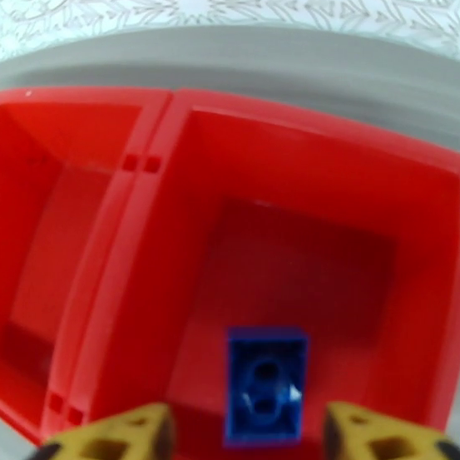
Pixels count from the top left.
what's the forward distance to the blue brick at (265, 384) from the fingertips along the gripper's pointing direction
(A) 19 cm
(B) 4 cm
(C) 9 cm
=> (B) 4 cm
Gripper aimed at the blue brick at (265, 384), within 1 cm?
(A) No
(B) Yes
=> (A) No
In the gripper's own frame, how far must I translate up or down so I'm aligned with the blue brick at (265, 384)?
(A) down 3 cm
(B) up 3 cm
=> (A) down 3 cm
